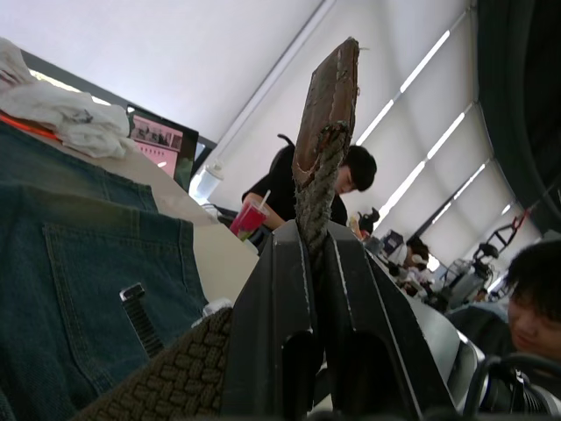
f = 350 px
The surface at (51, 124) sits 0.46 metres from the camera.
The distance between the lens and the braided belt at (327, 105) is 0.09 metres.
From the camera's viewpoint, the farther of the surface at (40, 338) and the surface at (209, 363) is the surface at (40, 338).
Measured from the camera, the closer of the surface at (294, 246) and the surface at (131, 29) is the surface at (294, 246).
